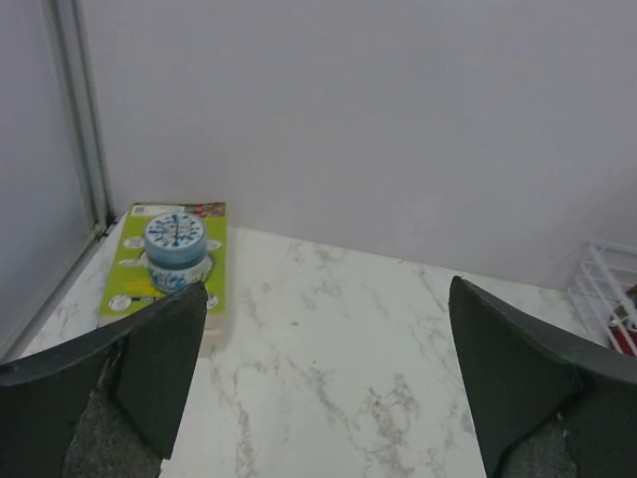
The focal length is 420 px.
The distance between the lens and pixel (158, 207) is 584 mm.
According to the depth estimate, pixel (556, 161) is 564 mm from the camera.
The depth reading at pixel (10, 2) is 422 mm.
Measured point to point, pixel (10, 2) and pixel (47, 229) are 262 mm apart.
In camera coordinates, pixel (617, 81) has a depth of 489 mm.
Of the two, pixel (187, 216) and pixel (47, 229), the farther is pixel (47, 229).
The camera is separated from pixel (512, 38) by 470 mm.
